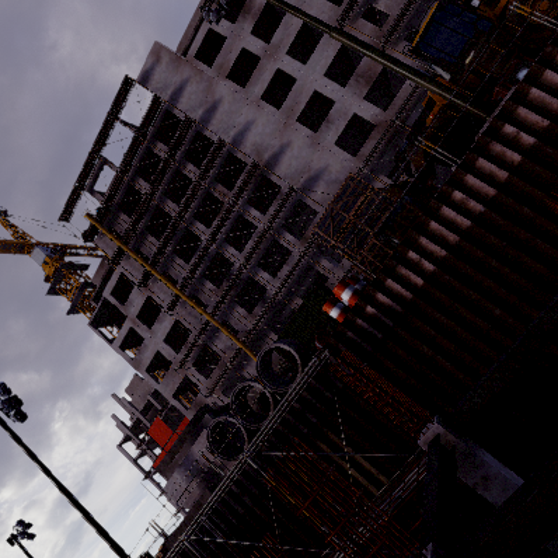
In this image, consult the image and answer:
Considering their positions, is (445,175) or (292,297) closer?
(292,297)

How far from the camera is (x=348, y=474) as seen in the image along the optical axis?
14.2 m

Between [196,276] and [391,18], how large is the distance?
2633cm

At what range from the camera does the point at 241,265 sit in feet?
129

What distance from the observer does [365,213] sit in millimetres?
14881

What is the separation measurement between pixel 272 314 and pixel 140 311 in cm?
1543

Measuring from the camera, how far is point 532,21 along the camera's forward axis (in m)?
14.7

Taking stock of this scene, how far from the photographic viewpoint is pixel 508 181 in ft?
41.9

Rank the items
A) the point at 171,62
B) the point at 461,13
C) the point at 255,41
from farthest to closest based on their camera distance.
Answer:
the point at 171,62, the point at 255,41, the point at 461,13

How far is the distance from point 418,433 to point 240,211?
111ft

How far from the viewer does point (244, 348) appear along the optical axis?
38.2 meters

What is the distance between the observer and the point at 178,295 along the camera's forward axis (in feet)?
139

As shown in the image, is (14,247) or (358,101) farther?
(14,247)

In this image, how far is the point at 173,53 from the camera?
143 ft

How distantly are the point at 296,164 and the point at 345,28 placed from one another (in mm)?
10964

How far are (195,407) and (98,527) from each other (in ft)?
80.7

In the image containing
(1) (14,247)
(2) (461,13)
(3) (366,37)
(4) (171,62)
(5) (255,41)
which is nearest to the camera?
(2) (461,13)

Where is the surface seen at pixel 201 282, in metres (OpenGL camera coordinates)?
(-7.64, -0.47, -42.66)

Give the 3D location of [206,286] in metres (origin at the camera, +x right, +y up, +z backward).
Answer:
(-7.07, -0.87, -42.48)

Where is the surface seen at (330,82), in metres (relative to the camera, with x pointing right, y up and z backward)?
(3.95, 15.90, -38.60)

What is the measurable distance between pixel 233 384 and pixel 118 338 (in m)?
13.1

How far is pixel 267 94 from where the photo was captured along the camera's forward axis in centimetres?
4218

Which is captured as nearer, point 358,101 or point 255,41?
point 358,101
